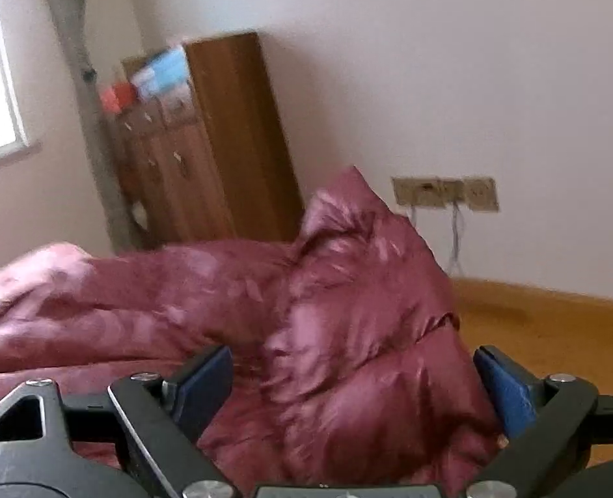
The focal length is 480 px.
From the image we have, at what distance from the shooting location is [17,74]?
188.9 cm

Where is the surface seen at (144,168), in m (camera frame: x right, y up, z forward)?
(-0.647, 0.316, 1.829)

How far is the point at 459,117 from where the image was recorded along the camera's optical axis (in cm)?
94.0

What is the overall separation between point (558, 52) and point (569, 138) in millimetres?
159

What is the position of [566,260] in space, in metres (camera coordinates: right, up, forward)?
(0.518, -0.023, 0.872)

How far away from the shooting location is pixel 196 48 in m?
1.306

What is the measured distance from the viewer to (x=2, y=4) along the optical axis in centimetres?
177.5

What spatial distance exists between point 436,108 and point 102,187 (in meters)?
1.693

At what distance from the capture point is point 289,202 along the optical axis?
1536 mm

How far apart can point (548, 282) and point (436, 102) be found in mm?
452

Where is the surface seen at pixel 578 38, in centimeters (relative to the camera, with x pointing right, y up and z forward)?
(44.9, 36.3, 67.2)

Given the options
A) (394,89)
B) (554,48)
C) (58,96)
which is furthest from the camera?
(58,96)

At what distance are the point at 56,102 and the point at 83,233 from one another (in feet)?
2.095

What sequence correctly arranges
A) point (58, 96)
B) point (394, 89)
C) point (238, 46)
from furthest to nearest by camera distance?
point (58, 96), point (238, 46), point (394, 89)

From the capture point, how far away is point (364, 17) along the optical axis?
1.023 m

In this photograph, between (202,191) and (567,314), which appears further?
(202,191)

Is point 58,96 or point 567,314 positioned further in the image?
point 58,96

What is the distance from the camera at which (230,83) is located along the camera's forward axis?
1376 millimetres

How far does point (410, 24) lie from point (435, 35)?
69 mm

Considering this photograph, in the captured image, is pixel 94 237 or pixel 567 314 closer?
pixel 567 314

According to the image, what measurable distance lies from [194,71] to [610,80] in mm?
1077

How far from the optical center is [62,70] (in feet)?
6.574

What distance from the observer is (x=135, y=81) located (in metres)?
1.617
